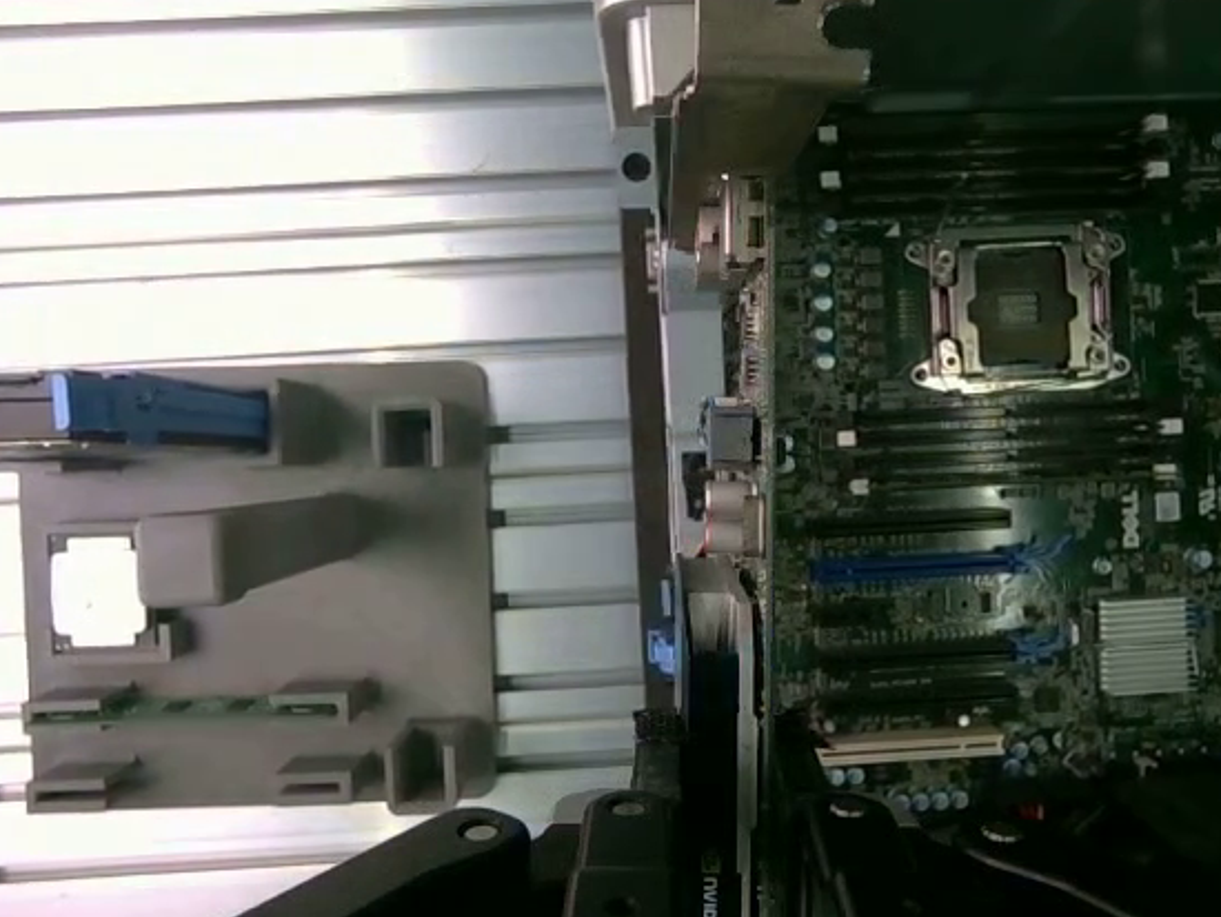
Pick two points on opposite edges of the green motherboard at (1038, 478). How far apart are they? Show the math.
Physical span ≈ 29.9 cm
Edge pixels: (1023, 133), (1052, 778)
Apparent span = √((1052 - 1023)² + (778 - 133)²) = 646 px
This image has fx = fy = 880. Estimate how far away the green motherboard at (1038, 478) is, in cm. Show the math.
Depth = focal length · physical span / apparent span = 880 · 29.9 / 646 = 40.7 cm
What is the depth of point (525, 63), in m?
0.413
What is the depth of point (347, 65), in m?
0.412
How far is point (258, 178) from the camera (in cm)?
41.3
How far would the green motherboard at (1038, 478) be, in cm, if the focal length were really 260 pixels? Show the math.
Depth = focal length · physical span / apparent span = 260 · 29.9 / 646 = 12.0 cm
